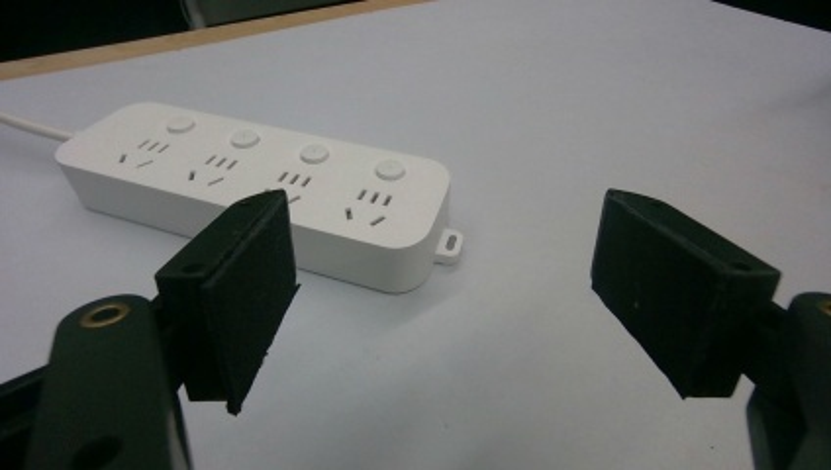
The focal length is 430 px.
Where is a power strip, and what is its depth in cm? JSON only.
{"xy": [163, 163], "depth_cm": 21.7}
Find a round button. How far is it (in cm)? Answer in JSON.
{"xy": [316, 151], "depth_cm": 22.9}
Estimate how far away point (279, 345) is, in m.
0.18
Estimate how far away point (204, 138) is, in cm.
23.6
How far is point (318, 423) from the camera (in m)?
0.16
